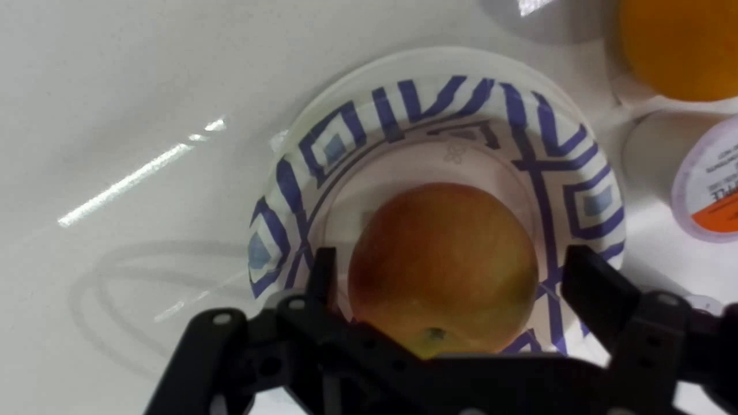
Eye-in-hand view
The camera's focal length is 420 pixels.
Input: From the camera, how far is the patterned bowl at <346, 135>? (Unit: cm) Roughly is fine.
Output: Roughly 14 centimeters from the viewpoint.
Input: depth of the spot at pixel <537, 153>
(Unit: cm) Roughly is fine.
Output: It's 16 centimeters away.
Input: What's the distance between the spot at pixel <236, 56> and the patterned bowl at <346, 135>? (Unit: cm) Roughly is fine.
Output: About 6 centimeters, straight-line.
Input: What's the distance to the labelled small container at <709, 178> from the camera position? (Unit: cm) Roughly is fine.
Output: The camera is 15 centimeters from the labelled small container at <709, 178>.
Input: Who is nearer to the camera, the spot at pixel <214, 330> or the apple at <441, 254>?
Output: The spot at pixel <214, 330> is the nearer one.
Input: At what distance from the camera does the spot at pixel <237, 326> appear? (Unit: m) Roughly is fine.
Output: 0.11 meters from the camera.
